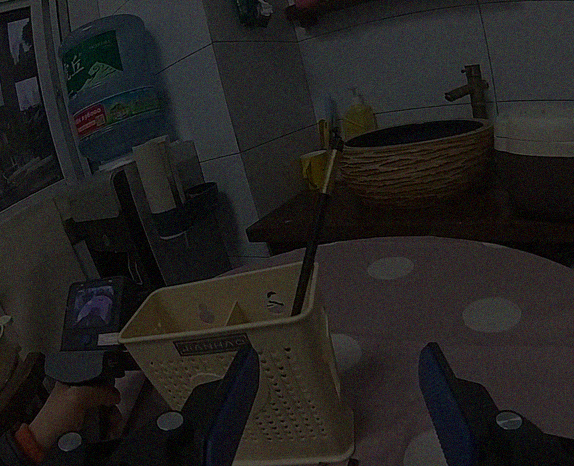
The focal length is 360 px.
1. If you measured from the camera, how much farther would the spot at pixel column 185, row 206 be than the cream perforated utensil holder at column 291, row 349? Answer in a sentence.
Behind the cream perforated utensil holder at column 291, row 349, at a greater camera distance, sits the spot at pixel column 185, row 206, by 62.7cm.
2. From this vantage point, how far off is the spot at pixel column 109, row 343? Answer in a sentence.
The camera sees the spot at pixel column 109, row 343 at a depth of 29.7cm.
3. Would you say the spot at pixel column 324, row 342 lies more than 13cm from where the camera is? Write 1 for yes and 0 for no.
1
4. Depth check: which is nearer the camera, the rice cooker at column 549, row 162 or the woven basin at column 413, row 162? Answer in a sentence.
Looking at the rice cooker at column 549, row 162 and the woven basin at column 413, row 162, the camera sits closer to the rice cooker.
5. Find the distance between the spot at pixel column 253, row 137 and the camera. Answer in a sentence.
Looking through the camera, the spot at pixel column 253, row 137 is about 94.1cm away.
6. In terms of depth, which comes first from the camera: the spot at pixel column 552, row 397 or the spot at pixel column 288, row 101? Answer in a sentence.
Of the spot at pixel column 552, row 397 and the spot at pixel column 288, row 101, nearest the camera position is the spot at pixel column 552, row 397.
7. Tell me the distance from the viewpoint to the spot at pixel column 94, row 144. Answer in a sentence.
By my estimate, the spot at pixel column 94, row 144 is 83.1cm from the camera.
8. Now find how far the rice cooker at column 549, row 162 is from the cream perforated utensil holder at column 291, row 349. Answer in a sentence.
As the crow flies, the cream perforated utensil holder at column 291, row 349 to the rice cooker at column 549, row 162 is 50.1cm.
